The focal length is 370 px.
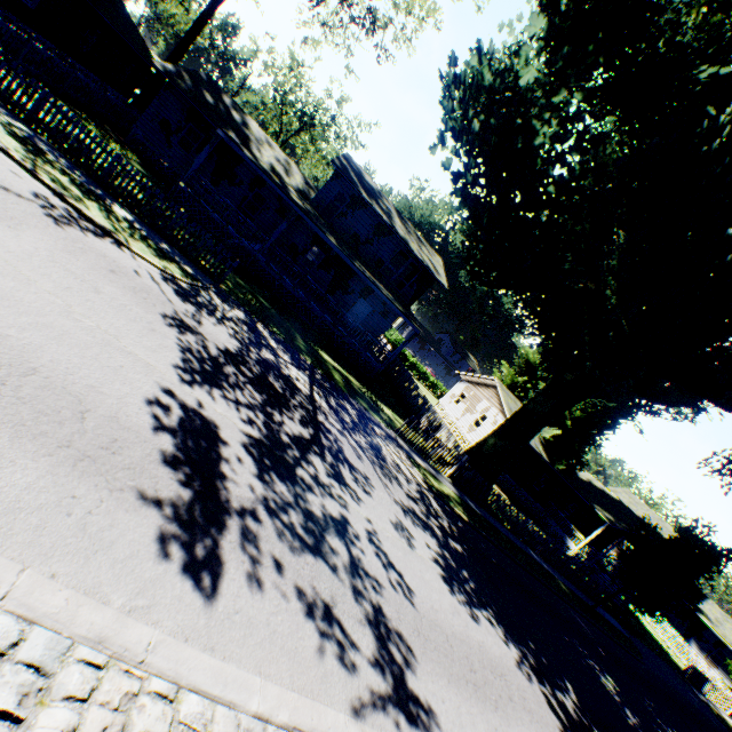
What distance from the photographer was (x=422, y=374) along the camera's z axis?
5162cm

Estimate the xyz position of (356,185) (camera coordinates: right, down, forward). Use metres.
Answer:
(-0.63, -11.58, 23.53)

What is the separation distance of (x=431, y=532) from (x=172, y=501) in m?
8.76

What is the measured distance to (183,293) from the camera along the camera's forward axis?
11.0 meters

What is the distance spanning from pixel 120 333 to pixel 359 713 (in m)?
7.38

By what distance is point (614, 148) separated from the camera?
1853 centimetres

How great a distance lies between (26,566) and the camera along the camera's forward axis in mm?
3334

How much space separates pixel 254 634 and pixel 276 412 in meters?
5.66

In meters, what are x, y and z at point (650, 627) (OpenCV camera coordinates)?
(29.00, 26.67, 37.34)

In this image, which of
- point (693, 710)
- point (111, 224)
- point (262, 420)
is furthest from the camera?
point (693, 710)

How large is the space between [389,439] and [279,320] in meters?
7.62

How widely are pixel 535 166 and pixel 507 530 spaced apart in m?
17.9

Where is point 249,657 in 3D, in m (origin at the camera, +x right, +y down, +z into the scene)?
(-1.35, 3.39, 4.26)

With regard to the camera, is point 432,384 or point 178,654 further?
point 432,384

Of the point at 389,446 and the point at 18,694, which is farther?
the point at 389,446

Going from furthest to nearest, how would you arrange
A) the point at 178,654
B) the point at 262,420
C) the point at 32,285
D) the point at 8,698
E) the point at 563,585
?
the point at 563,585 > the point at 262,420 > the point at 32,285 > the point at 178,654 > the point at 8,698

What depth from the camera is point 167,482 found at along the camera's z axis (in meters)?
5.27

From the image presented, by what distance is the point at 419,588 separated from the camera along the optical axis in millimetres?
8352

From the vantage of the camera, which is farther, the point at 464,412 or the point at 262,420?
the point at 464,412

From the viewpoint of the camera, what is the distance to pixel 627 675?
53.8 ft

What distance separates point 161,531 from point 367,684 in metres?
3.64

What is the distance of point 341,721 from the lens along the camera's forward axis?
14.8 feet

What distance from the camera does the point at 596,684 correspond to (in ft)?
40.9
